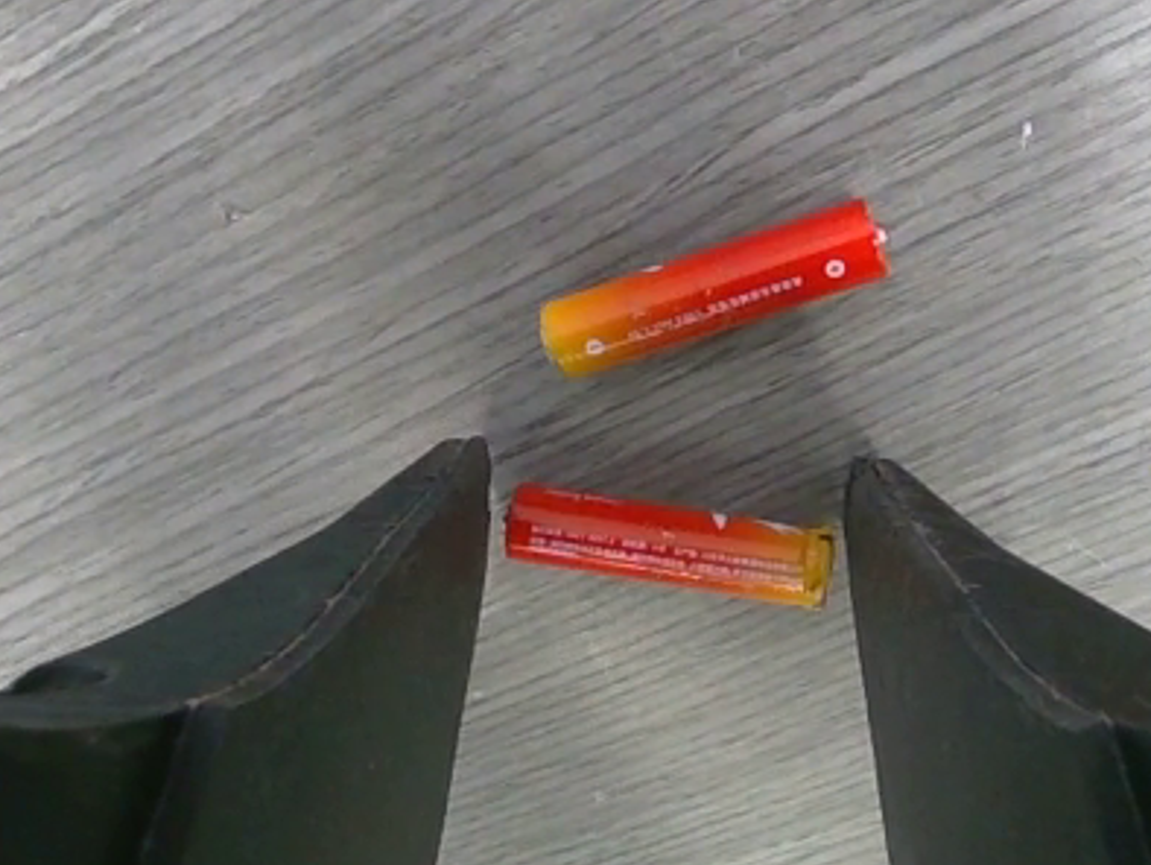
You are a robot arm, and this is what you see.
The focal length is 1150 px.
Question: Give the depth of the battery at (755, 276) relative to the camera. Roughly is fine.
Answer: about 14 cm

